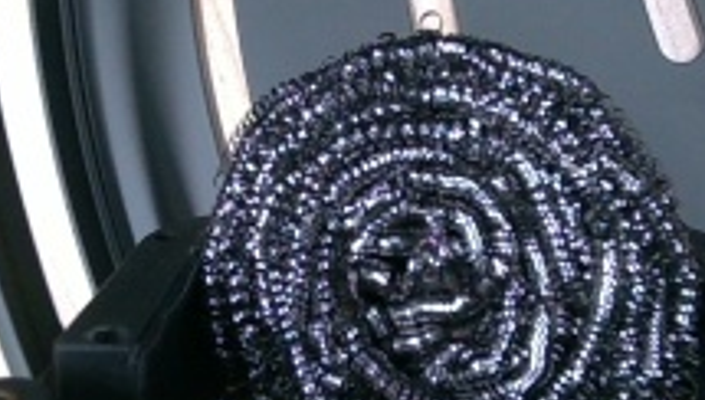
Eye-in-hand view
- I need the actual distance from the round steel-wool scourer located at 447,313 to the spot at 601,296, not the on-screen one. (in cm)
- Close to 1.4 centimeters.
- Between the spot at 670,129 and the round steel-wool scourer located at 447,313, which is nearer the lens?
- It's the round steel-wool scourer located at 447,313.
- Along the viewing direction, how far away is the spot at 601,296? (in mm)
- About 63 millimeters from the camera.
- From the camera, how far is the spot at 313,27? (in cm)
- It's 13.5 centimeters away.
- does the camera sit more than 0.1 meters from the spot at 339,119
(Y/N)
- N
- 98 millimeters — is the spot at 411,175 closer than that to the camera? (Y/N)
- Y
